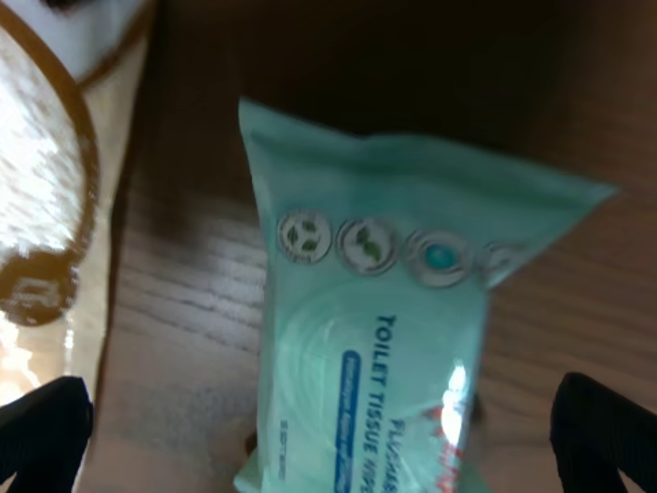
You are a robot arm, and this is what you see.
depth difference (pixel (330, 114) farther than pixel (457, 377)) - 2.3 centimetres
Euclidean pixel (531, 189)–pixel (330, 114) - 5.6 centimetres
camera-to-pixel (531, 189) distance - 10.6 centimetres
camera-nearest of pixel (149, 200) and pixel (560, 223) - pixel (560, 223)
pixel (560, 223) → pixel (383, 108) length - 5.5 centimetres
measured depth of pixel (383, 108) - 12.6 centimetres
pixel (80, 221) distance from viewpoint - 12.9 centimetres
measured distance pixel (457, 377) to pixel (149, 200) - 9.8 centimetres
